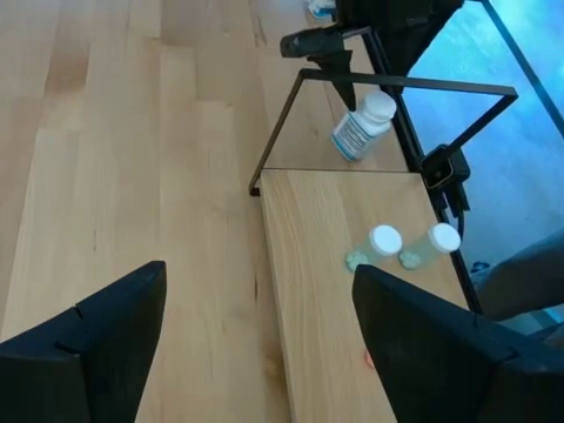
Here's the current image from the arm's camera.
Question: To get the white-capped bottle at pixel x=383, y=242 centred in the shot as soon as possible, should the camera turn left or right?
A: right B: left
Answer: A

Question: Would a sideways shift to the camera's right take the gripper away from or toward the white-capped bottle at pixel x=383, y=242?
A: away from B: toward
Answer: B

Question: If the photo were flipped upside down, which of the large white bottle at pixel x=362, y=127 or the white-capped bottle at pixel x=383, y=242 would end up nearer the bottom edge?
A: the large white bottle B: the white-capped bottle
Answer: A

